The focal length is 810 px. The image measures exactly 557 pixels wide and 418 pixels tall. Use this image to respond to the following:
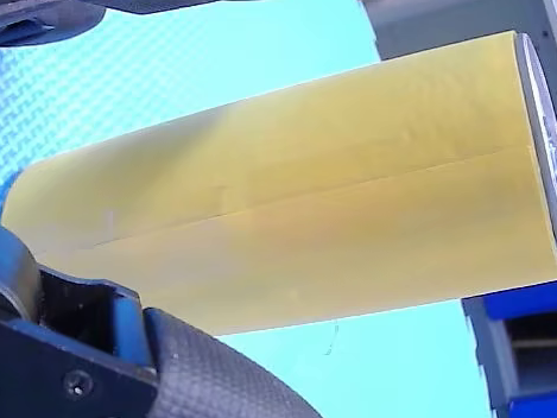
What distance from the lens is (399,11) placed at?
1.653 meters

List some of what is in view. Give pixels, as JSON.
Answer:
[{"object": "can", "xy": [317, 181]}]

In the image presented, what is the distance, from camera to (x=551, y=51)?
1.651m

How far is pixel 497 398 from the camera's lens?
319.5cm

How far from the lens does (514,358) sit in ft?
11.207
